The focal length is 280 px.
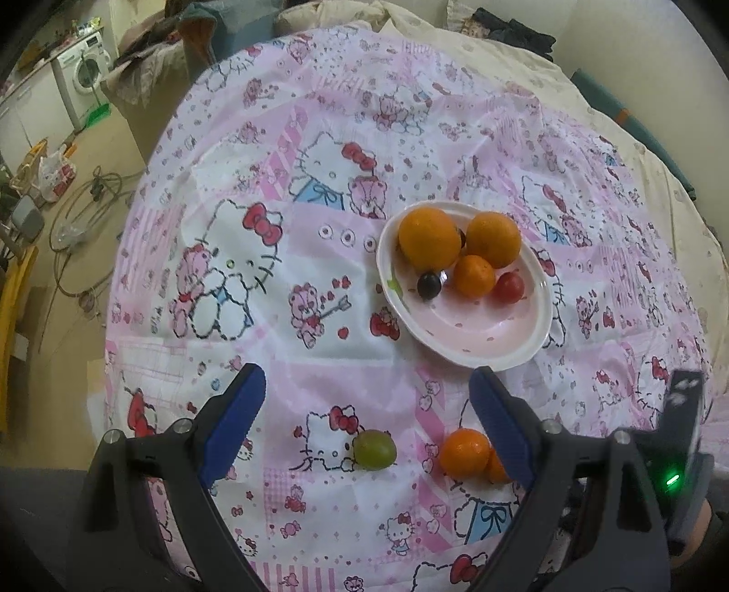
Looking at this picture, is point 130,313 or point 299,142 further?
point 299,142

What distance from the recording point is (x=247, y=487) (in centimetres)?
14.9

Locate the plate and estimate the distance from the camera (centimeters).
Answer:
(542, 328), 24.2 centimeters

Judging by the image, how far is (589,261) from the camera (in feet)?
1.03

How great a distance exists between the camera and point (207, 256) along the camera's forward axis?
217 mm

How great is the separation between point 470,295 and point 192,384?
25.6 centimetres

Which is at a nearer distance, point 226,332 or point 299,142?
point 226,332

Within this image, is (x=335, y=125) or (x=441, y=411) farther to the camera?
(x=335, y=125)

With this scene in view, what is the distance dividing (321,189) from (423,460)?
0.902 feet

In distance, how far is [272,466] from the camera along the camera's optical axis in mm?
164

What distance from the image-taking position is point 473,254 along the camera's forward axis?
11.04 inches

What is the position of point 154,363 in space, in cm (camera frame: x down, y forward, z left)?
(5.9, 17.9, 17.6)

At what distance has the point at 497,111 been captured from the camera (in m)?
0.41

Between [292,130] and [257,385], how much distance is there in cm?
32.1

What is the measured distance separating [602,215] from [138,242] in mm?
672

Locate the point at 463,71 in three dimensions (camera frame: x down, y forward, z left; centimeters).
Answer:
(-58.5, 54.0, -25.7)

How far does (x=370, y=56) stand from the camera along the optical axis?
439 mm

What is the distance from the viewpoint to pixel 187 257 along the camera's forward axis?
21.1cm
